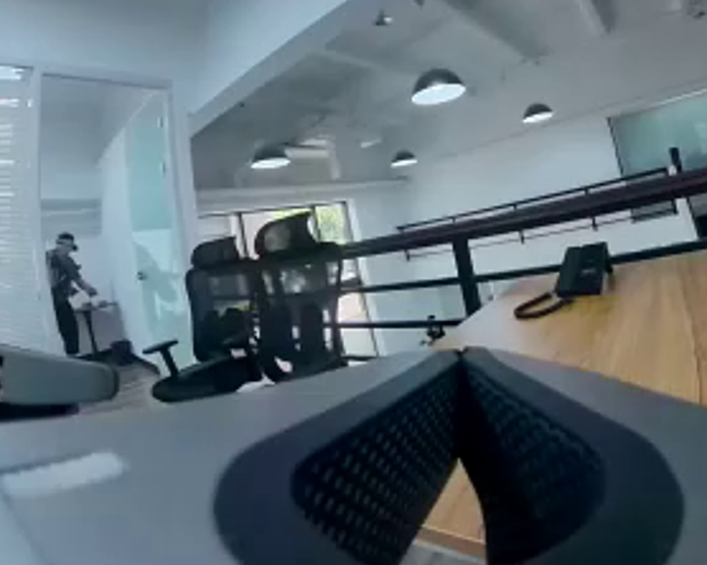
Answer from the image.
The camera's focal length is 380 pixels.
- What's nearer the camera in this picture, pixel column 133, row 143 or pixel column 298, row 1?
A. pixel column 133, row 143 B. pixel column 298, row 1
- B
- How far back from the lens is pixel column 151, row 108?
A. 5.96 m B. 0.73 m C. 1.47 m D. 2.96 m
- D
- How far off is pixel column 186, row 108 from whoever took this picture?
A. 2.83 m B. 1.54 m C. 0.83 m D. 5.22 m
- A
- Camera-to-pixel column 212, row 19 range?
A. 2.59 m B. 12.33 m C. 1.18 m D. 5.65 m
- A
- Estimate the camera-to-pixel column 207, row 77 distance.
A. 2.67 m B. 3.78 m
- A
